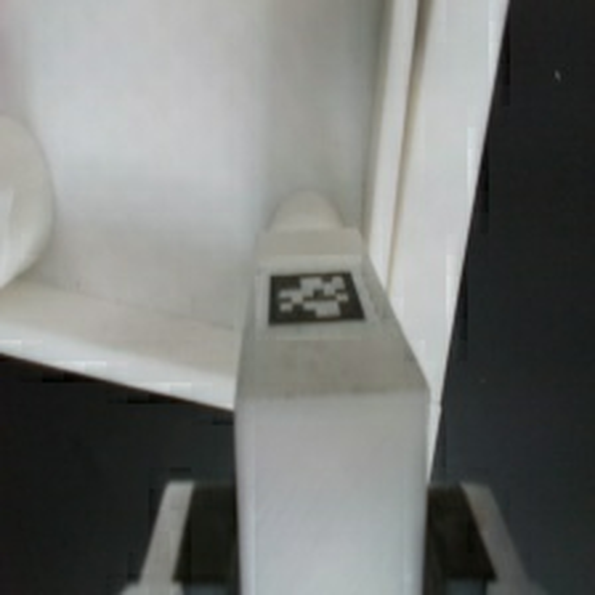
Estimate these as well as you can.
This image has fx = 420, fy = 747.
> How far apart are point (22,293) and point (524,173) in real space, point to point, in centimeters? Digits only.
19.0
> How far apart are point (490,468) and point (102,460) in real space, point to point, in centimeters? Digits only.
16.4
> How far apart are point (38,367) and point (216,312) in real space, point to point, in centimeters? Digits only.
7.9
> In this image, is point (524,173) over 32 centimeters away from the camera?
no
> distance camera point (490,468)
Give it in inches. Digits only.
6.8
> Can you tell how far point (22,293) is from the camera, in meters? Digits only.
0.163
